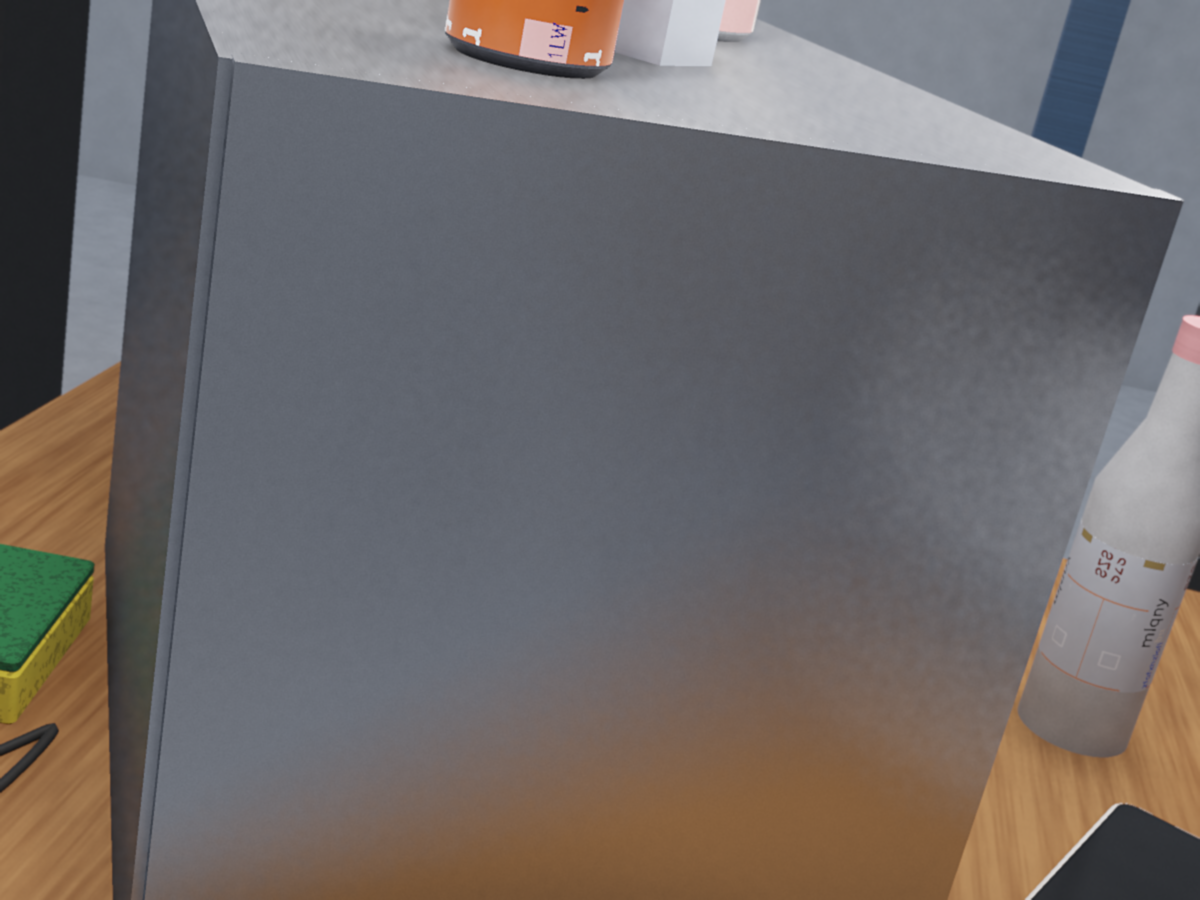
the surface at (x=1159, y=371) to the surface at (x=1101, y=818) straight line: 3.64 metres
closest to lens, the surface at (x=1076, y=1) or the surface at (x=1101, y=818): the surface at (x=1101, y=818)
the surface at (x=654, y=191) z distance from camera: 0.43 metres
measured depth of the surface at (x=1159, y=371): 4.15 metres
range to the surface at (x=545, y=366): 0.45 metres
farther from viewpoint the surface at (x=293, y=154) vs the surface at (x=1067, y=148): the surface at (x=1067, y=148)
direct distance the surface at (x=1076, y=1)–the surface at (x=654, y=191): 2.25 metres
